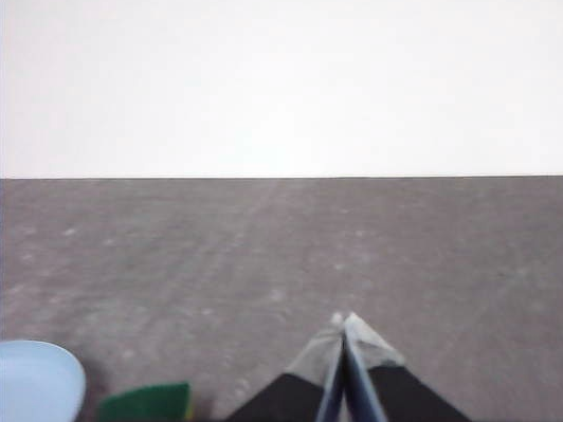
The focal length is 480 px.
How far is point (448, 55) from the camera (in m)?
0.69
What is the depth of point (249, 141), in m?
0.80
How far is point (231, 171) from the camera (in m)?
0.83
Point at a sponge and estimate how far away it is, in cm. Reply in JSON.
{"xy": [145, 402], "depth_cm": 36.3}
